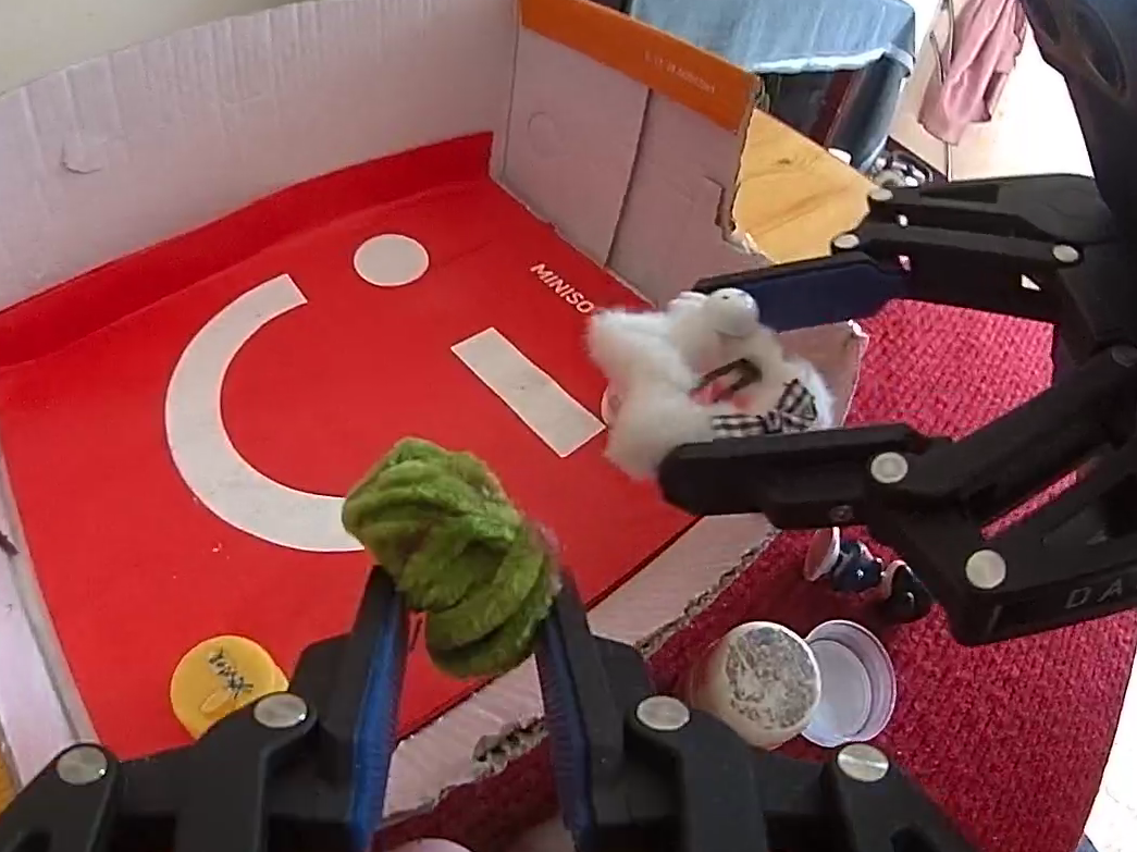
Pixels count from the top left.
Does the green fuzzy scrunchie miss out on being the less distant of it and the yellow round lid from the lens?
=> no
To put the cardboard box at x=209, y=144 at the image centre by turning the camera, should the camera turn left or right?
=> left
Rebuilding this photo as paper cutout layers, should the green fuzzy scrunchie be placed behind the yellow round lid?
=> no
Suppose the frame were flipped horizontally; would the yellow round lid then be leftward of the green fuzzy scrunchie?
=> no
Would a robot that believes the green fuzzy scrunchie is further right than the yellow round lid in this view be mistaken?
=> no
